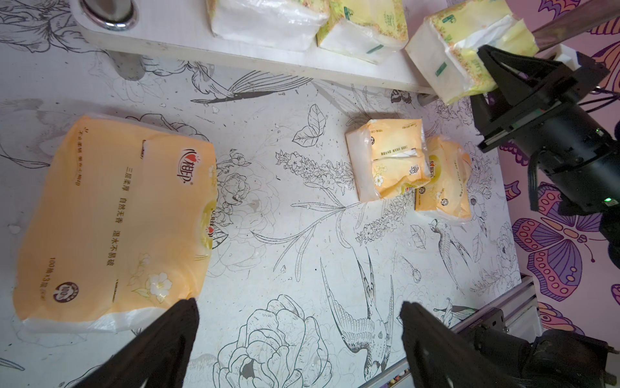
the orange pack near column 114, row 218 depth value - 0.15 meters
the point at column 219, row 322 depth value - 0.21 meters
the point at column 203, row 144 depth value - 0.18 meters
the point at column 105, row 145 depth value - 0.15 meters
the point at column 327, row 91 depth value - 0.31 meters
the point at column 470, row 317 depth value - 0.40 meters
